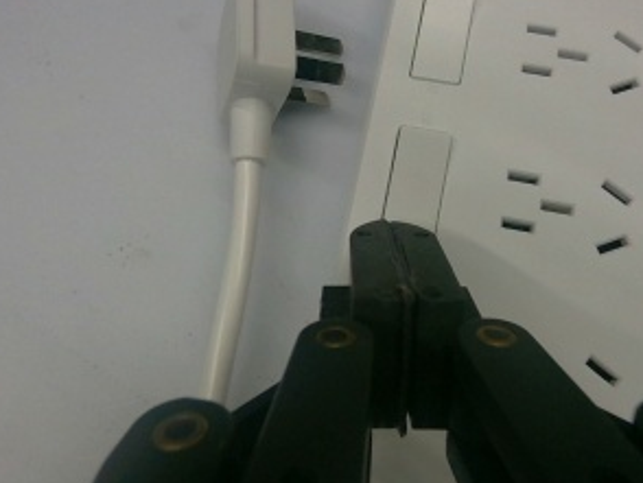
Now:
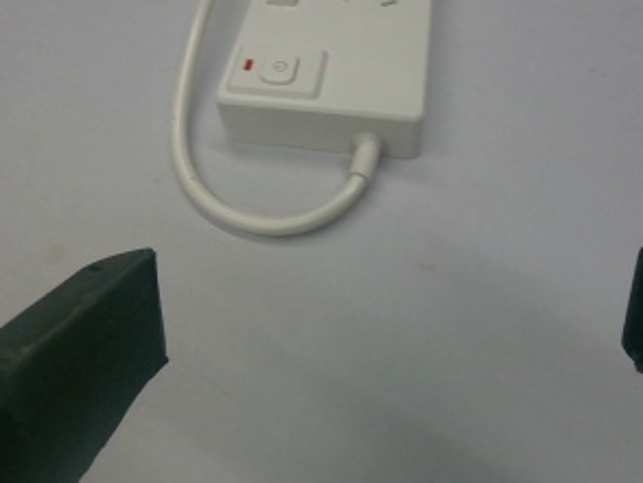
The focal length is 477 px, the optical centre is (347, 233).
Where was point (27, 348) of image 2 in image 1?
on the gripper
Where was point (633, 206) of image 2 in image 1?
out of view
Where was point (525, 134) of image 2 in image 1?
out of view
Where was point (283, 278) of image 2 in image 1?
out of view
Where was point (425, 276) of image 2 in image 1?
out of view
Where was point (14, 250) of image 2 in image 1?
out of view
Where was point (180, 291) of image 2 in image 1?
out of view
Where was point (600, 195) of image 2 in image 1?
out of view
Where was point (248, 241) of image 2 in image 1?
out of view
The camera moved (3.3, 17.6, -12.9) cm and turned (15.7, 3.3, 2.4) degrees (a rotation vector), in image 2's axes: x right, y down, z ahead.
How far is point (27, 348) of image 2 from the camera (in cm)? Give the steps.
Match in image 1: it moves with the camera, so can't triangulate
Depth ~ 5.9 cm
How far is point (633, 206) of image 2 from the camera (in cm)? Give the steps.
Match in image 1: out of view, so can't triangulate
Depth ~ 19.5 cm
